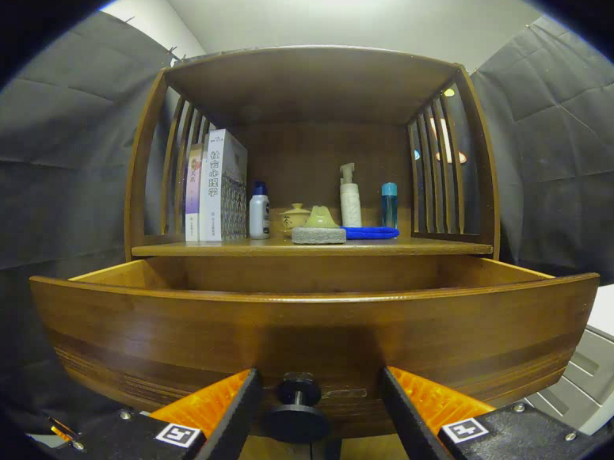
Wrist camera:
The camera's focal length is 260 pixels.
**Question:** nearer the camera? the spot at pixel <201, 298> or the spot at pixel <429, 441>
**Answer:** The spot at pixel <429, 441>

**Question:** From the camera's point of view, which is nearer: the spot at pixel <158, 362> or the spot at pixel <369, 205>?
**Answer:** The spot at pixel <158, 362>

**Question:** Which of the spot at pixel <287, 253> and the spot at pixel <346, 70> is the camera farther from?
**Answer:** The spot at pixel <346, 70>

